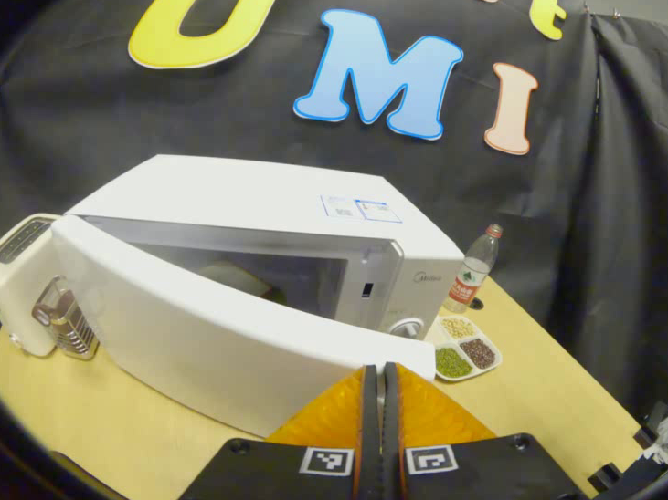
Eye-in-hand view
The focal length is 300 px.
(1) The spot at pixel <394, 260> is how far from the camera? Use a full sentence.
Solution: Relative to the camera, the spot at pixel <394, 260> sits at a depth of 0.293 meters.
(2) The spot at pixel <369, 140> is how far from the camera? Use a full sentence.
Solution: Relative to the camera, the spot at pixel <369, 140> sits at a depth of 0.604 meters.
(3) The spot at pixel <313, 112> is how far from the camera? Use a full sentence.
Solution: Relative to the camera, the spot at pixel <313, 112> sits at a depth of 0.548 meters.
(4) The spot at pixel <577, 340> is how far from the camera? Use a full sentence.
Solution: Relative to the camera, the spot at pixel <577, 340> sits at a depth of 0.712 meters.
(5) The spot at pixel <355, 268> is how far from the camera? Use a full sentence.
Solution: Relative to the camera, the spot at pixel <355, 268> sits at a depth of 0.318 meters.
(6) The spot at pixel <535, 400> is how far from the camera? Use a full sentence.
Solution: Relative to the camera, the spot at pixel <535, 400> sits at a depth of 0.377 meters.
